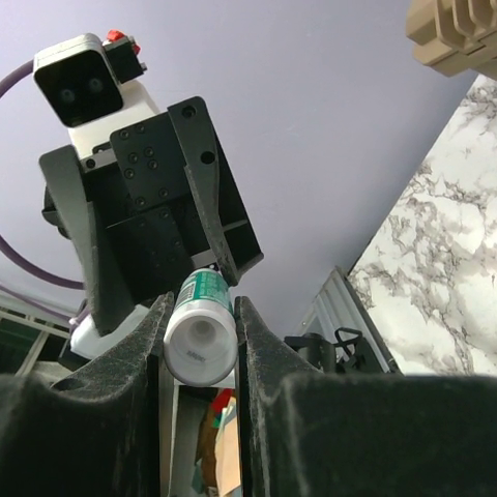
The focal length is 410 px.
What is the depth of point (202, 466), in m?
2.684
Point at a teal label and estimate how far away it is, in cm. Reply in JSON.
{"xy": [206, 285], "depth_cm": 13.1}
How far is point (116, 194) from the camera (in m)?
0.246
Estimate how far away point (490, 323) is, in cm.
43.2
